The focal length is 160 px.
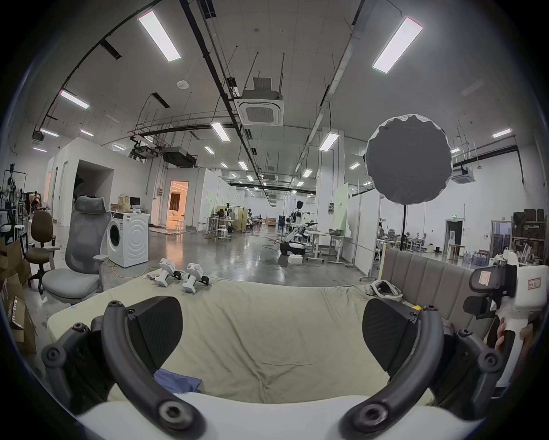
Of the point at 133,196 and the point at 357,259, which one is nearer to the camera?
the point at 357,259

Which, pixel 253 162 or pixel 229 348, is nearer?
pixel 229 348

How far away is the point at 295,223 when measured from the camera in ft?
14.837

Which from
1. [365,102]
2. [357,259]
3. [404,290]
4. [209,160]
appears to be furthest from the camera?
[209,160]

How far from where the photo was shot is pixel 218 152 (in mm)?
7490

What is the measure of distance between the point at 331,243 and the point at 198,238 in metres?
4.699

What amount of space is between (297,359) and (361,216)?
3706 millimetres

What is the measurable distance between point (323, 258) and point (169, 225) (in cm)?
676.3

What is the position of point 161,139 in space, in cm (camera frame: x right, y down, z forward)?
(-515.5, -369.8, 561.0)

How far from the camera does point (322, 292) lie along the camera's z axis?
44.47 inches

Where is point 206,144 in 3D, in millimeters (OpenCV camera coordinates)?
(-3356, -3794, 7055)

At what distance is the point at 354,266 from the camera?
3.614 m

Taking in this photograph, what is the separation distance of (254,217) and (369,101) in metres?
6.806

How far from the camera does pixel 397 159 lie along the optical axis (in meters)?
1.050

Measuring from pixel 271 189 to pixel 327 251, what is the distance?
4.022 metres

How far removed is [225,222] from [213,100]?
4.879 m

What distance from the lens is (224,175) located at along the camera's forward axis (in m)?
7.872

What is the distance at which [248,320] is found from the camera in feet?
2.345

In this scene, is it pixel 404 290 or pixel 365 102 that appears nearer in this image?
pixel 404 290

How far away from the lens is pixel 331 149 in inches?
256.95

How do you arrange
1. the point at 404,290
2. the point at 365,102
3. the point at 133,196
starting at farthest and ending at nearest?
the point at 133,196 > the point at 365,102 > the point at 404,290

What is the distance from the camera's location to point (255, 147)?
796.5cm

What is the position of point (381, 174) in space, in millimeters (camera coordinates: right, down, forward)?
(956, -412, 1213)
